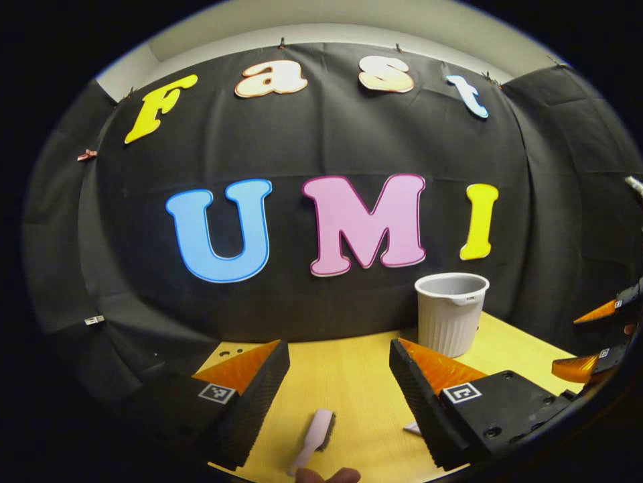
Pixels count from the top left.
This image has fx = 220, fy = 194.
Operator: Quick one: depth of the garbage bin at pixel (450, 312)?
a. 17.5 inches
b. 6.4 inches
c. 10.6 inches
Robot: a
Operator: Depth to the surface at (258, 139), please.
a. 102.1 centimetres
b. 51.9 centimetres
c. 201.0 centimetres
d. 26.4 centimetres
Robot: b
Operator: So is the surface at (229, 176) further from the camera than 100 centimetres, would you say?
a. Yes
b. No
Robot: b
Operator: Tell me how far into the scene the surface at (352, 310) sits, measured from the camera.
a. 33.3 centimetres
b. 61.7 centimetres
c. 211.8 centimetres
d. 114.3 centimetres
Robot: b
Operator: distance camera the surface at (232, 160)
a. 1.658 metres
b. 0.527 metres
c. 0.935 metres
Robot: b
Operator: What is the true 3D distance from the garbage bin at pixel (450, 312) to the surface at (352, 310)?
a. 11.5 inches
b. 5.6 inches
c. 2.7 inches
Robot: a
